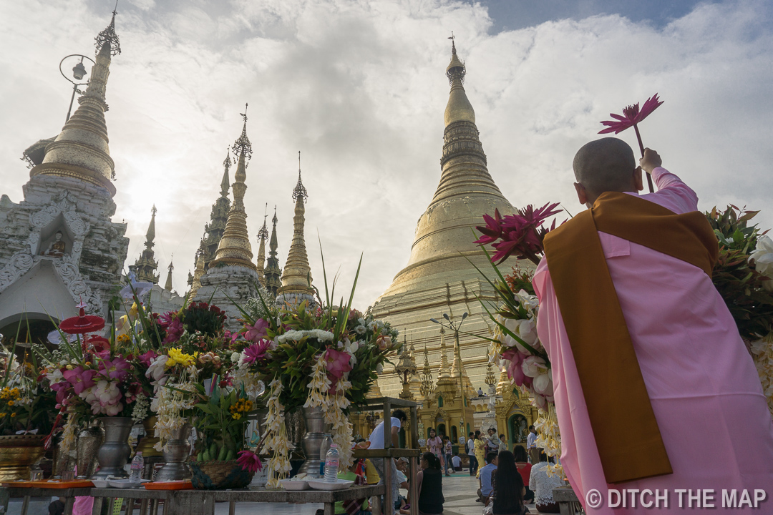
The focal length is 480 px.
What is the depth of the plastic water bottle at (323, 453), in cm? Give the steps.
Edge pixels: (330, 434), (320, 474)
Physical span ~ 23.1 cm
Span in pixels = sqrt((330 - 320)**2 + (474 - 434)**2) = 41 px
Depth = focal length * physical span / span in pixels = 480 * 23.1 / 41 = 270.4 cm
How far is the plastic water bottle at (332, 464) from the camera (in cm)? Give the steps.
Edge pixels: (334, 442), (329, 482)
Physical span ~ 20.2 cm
Span in pixels = sqrt((334 - 329)**2 + (482 - 442)**2) = 40 px
Depth = focal length * physical span / span in pixels = 480 * 20.2 / 40 = 242.4 cm
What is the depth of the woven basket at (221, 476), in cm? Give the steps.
Edge pixels: (192, 474), (253, 474)
Physical span ~ 33.3 cm
Span in pixels = 253 - 192 = 61 px
Depth = focal length * physical span / span in pixels = 480 * 33.3 / 61 = 262.0 cm
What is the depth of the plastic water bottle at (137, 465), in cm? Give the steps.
Edge pixels: (139, 451), (135, 483)
Physical span ~ 20.4 cm
Span in pixels = sqrt((139 - 135)**2 + (483 - 451)**2) = 32 px
Depth = focal length * physical span / span in pixels = 480 * 20.4 / 32 = 306.0 cm
